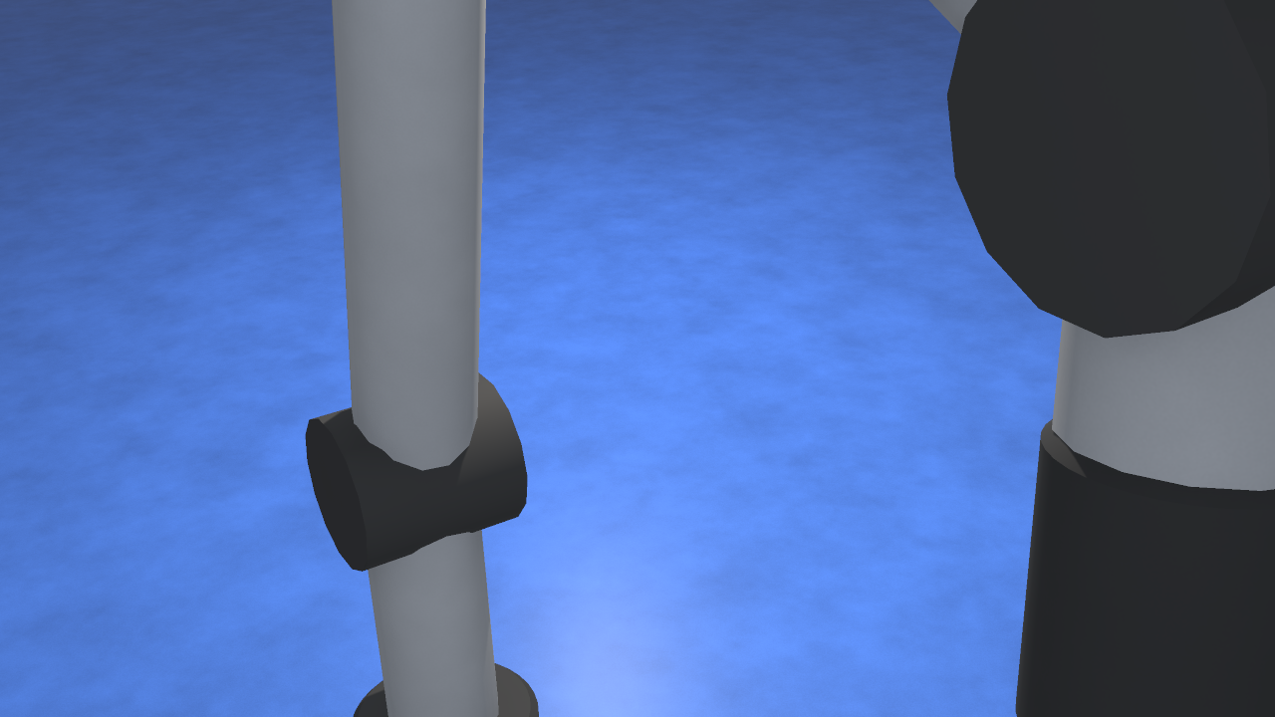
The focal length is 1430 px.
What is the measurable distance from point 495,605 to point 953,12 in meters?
0.650

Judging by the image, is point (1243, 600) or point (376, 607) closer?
point (1243, 600)

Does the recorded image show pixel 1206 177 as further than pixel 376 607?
No

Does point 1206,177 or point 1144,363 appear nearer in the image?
point 1206,177

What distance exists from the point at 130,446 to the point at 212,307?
0.832 feet

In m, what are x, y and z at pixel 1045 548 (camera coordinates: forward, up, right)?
(0.301, -0.040, 0.086)

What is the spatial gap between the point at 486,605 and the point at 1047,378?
590 millimetres

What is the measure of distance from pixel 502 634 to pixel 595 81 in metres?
1.209

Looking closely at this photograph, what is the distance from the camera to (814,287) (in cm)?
130.6

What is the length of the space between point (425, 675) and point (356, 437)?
13.7cm

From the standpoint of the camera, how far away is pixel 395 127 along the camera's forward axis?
54.0cm

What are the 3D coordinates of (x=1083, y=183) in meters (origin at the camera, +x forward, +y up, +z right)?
(0.264, 0.032, 0.082)

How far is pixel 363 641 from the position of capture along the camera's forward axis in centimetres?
86.0

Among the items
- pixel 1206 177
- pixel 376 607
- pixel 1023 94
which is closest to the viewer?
pixel 1206 177

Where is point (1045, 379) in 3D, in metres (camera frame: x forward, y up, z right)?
(1.131, -0.017, 0.323)

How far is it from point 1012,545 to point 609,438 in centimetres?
30.6

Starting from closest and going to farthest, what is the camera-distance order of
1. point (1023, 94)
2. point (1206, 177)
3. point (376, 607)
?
point (1206, 177) < point (1023, 94) < point (376, 607)

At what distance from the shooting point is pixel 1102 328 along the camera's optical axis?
0.883 ft

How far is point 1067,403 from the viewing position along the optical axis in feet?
0.965

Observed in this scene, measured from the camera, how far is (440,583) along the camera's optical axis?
2.232ft

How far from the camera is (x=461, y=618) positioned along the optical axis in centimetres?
69.5

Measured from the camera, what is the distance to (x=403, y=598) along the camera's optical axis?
2.240 ft

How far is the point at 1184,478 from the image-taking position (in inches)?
10.78
